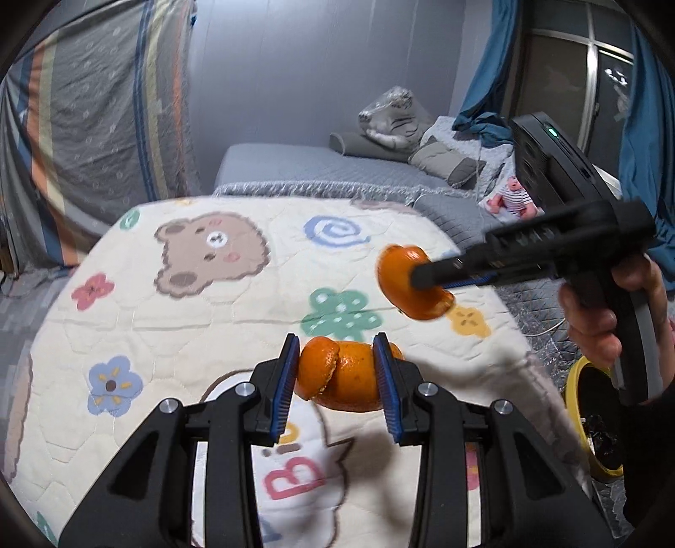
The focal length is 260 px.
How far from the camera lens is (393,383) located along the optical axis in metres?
0.08

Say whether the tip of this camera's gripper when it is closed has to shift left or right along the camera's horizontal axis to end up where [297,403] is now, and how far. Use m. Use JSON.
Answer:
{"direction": "left", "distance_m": 0.036}

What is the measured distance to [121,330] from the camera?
0.22m

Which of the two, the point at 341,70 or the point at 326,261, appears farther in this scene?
the point at 341,70

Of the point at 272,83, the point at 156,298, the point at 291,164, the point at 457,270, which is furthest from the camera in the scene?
the point at 272,83

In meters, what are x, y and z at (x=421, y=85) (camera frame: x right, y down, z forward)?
(0.739, -1.670, 1.770)

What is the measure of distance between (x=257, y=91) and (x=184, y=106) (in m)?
0.63

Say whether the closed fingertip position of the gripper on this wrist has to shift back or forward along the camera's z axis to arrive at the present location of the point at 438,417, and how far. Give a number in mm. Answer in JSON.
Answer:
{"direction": "back", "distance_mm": 67}

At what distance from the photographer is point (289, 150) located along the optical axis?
5.209 ft

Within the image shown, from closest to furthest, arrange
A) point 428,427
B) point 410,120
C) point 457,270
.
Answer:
point 428,427 < point 457,270 < point 410,120

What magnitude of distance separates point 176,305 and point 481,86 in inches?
83.68

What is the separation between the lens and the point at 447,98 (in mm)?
1910

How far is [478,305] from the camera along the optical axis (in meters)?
0.33

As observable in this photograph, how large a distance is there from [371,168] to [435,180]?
0.41 m

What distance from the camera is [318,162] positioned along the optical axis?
1.40 meters

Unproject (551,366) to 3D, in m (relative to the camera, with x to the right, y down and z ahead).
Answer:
(0.687, 0.300, 0.581)

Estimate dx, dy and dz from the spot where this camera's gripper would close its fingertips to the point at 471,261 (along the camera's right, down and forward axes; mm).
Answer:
(83, -43, 16)

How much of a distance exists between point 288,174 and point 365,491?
1.17m

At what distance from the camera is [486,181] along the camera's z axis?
138.4 centimetres

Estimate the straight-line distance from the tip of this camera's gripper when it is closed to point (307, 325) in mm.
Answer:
163

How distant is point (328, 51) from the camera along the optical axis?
1394 millimetres

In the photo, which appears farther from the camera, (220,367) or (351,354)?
(220,367)

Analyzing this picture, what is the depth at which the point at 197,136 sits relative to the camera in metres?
1.48

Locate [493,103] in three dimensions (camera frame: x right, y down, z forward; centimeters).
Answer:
(117.8, -129.3, 138.4)

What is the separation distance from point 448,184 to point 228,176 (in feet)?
4.18

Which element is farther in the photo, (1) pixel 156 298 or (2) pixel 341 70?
(2) pixel 341 70

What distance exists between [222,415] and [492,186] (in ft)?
5.65
